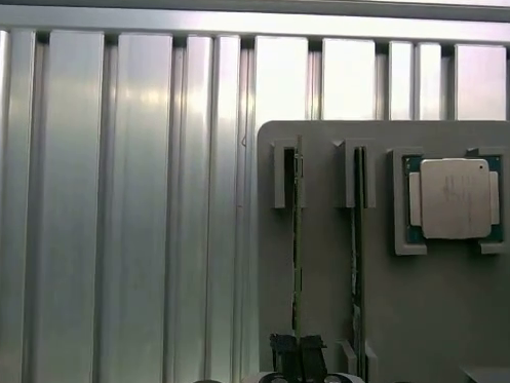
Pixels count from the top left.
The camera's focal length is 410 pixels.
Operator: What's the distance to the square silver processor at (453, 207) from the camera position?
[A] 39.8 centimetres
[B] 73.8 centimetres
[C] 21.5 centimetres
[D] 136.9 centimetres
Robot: C
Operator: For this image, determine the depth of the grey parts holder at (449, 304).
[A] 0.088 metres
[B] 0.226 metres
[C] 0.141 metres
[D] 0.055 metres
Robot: B
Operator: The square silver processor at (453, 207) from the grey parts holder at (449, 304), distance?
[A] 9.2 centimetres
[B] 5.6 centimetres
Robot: B
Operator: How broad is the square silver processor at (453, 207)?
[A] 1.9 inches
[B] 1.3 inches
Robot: A
